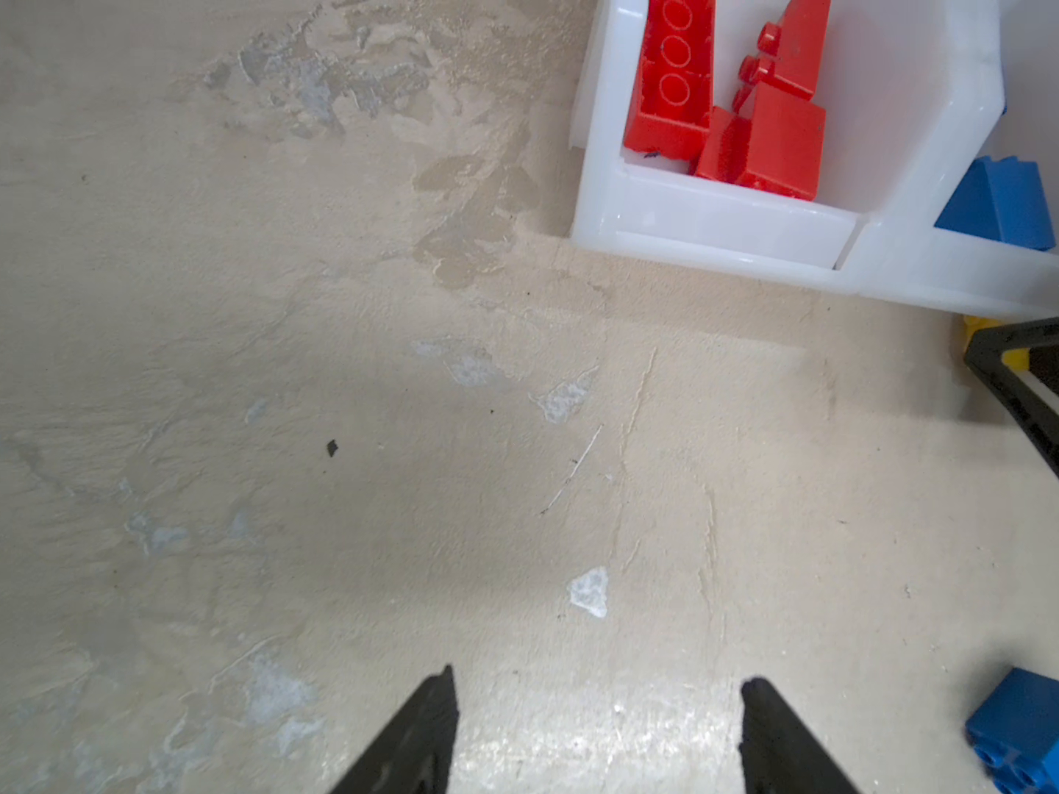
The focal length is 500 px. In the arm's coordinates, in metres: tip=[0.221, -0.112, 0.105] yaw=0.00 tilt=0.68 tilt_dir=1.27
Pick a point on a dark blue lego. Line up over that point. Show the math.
Dark blue lego: at (1043, 733)
Going straight down, the gripper lands at: (537, 621)
Error right in the picture ≈ 0.202 m
Error up in the picture ≈ -0.045 m
Picture right, in the arm's axes = (cos(yaw), sin(yaw)) = (cos(0.00), sin(0.00)) = (1.000, 0.000)
Picture up, in the arm's axes = (-sin(yaw), cos(yaw)) = (0.000, 1.000)
Move = error right * picture right + error up * picture up = 0.202 * (1.000, 0.000) + (-0.045) * (0.000, 1.000) = (0.202, -0.045) m
Target = tip + move = (0.221, -0.112) + (0.202, -0.045) = (0.423, -0.157) m
Distance to move = sqrt(0.202^2 + (-0.045)^2) = 0.207 m
Lined up already (within 0.02 m)? 0.207 >= 0.02, so no
